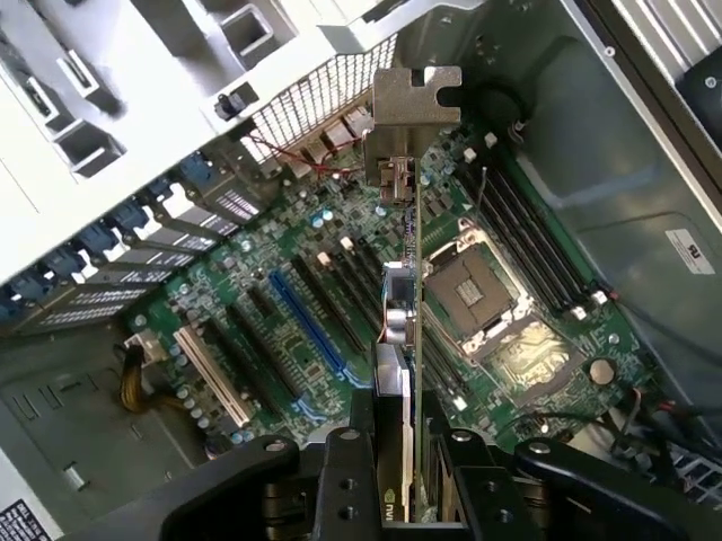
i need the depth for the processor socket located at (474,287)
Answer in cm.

Estimated at 34.8 centimeters.

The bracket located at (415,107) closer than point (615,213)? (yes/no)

yes

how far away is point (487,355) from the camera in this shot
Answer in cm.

I'd say 34.4 centimeters.

